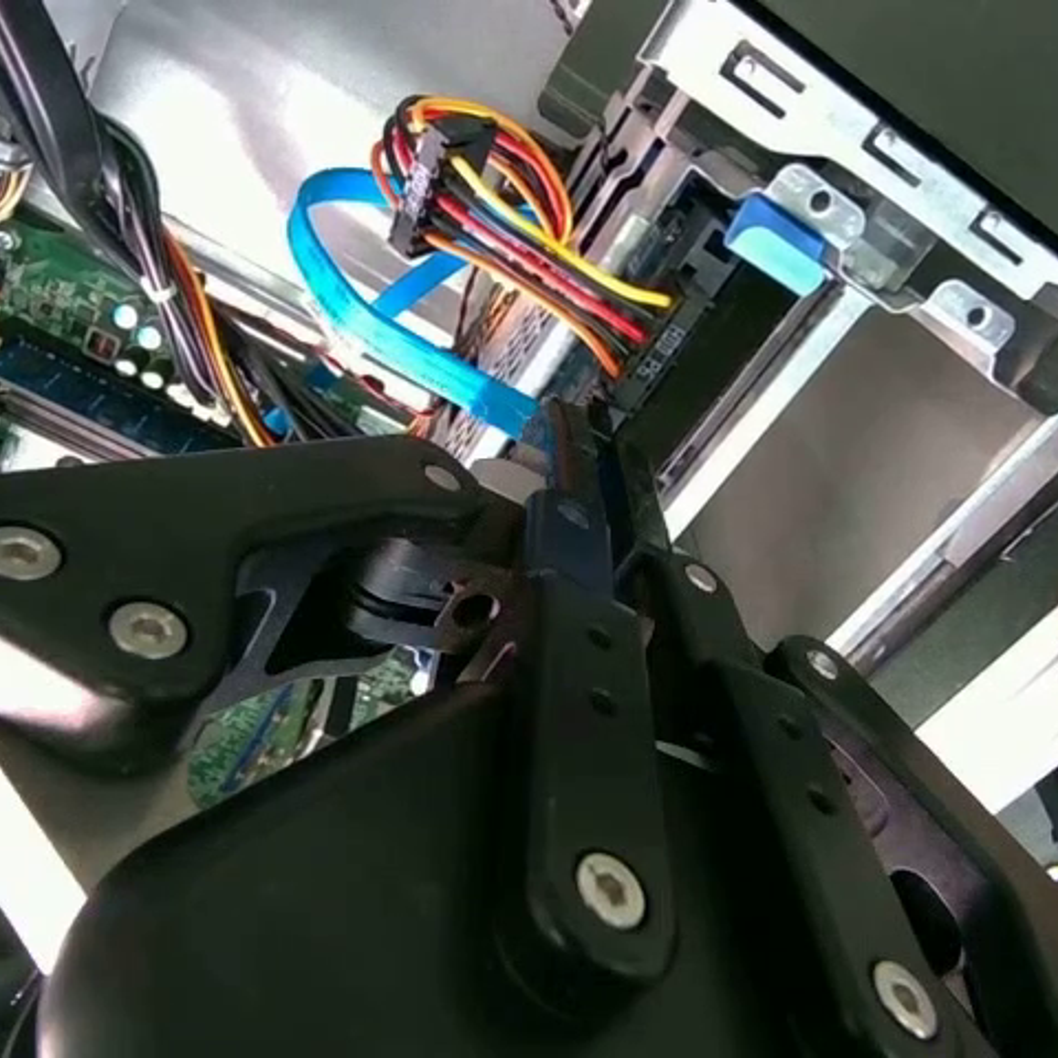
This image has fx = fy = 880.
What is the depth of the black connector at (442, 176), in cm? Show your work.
Real span ≈ 2.5 cm
Endpoints: (408, 257), (468, 117)
Span in pixels = sqrt((468 - 408)^2 + (257 - 117)^2) = 152 px
Depth = focal length * real span / span in pixels = 880 * 2.5 / 152 = 14.5 cm
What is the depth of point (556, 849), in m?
0.067
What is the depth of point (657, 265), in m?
0.156
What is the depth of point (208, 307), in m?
0.240
